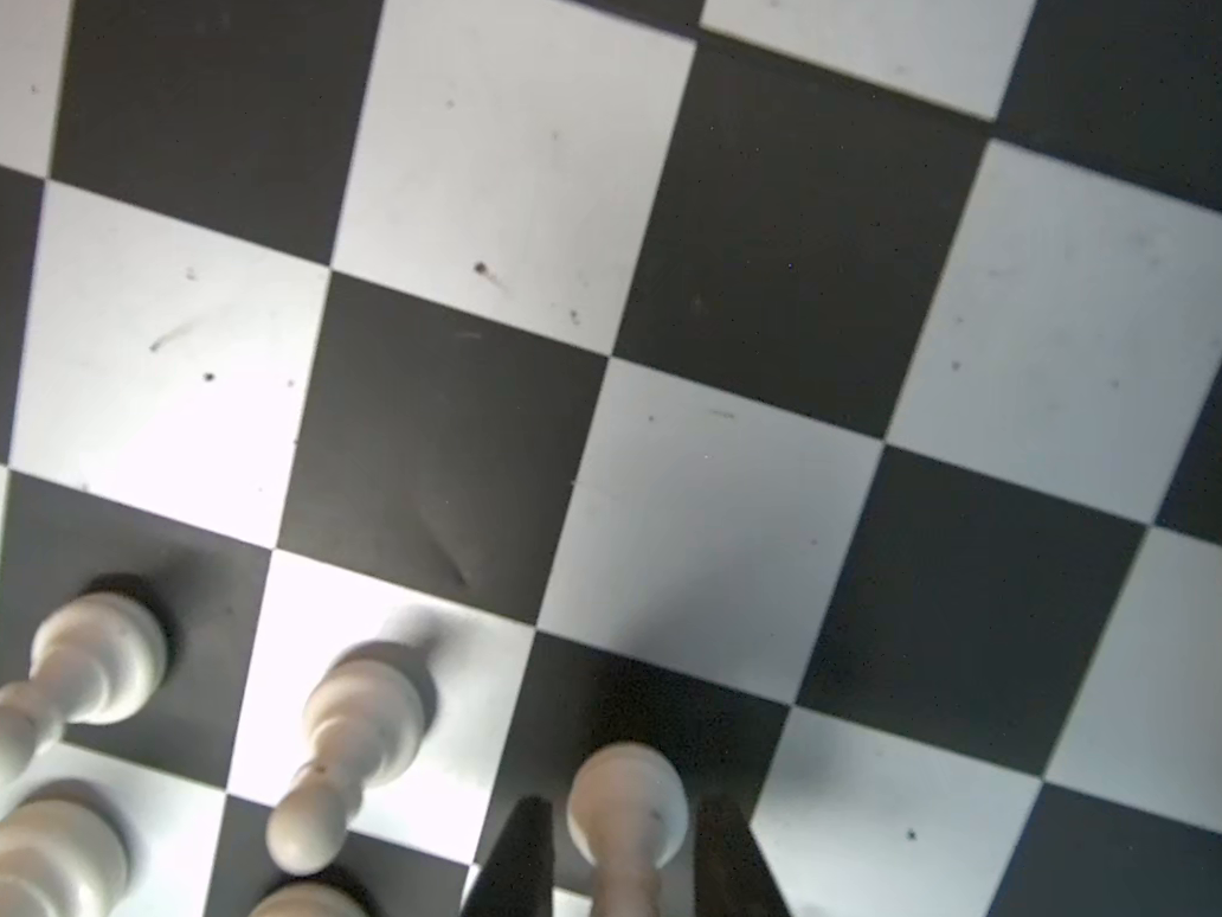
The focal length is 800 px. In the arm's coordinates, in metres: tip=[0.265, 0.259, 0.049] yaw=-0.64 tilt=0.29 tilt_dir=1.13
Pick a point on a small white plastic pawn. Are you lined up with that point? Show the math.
Small white plastic pawn: at (625, 851)
Spot straight below the gripper: (612, 840)
Error right in the image ≈ 0.002 m
Error up in the image ≈ -0.002 m
Image right, in the arm's axes = (cos(yaw), sin(yaw)) = (cos(-0.64), sin(-0.64)) = (0.802, -0.597)
Image up, in the arm's axes = (-sin(yaw), cos(yaw)) = (0.597, 0.802)
Move = error right × image right + error up × image up = 0.002 × (0.802, -0.597) + (-0.002) × (0.597, 0.802) = (0.000, -0.003) m
Target = tip + move = (0.265, 0.259) + (0.000, -0.003) = (0.265, 0.256) m
Distance to move = √(0.000² + (-0.003)²) = 0.003 m
Lined up (within 0.02 m)? 0.003 < 0.02, so yes
